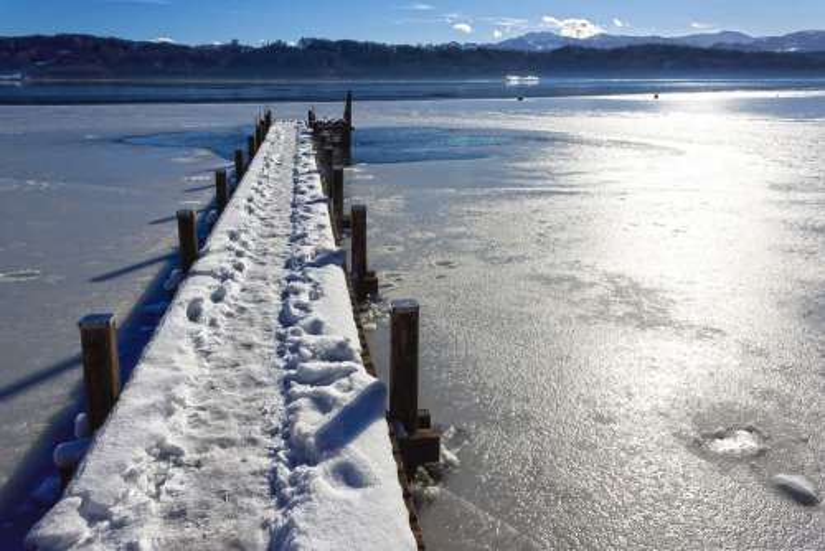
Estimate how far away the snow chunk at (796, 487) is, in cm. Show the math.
Opposite edges: (776, 474), (819, 502)
Physical size ≈ 33.5 cm
Size in pixels = √((819 − 776)² + (502 − 474)²) = 51 px
Focal length ≈ 680 px
Distance = focal length × physical size / size in pixels = 680 × 33.5 / 51 = 446.7 cm
